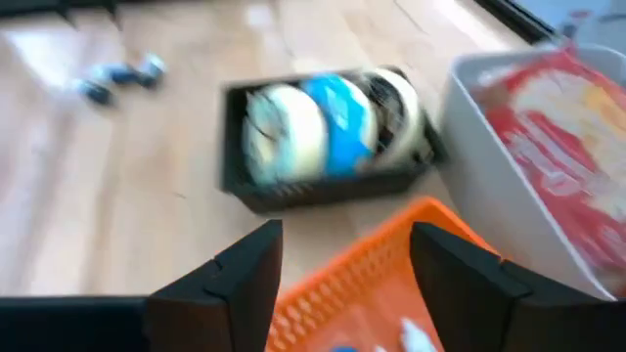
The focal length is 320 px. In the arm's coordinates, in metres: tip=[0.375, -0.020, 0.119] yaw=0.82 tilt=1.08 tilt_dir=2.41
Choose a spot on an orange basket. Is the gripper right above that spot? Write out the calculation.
Orange basket: pixel (362, 285)
Spot straight below the gripper: (341, 327)
Error right in the image ~ 0.013 m
Error up in the image ~ 0.021 m
Image right, in the arm's axes = (cos(yaw), sin(yaw)) = (cos(0.82), sin(0.82)) = (0.682, 0.731)
Image up, in the arm's axes = (-sin(yaw), cos(yaw)) = (-0.731, 0.682)
Move = error right * image right + error up * image up = 0.013 * (0.682, 0.731) + 0.021 * (-0.731, 0.682) = (-0.006, 0.024) m
New position = tip + move = (0.375, -0.020) + (-0.006, 0.024) = (0.369, 0.004) m
Distance to move = sqrt((-0.006)**2 + 0.024**2) = 0.025 m
Lined up (within 0.02 m)? 0.025 >= 0.02, so no
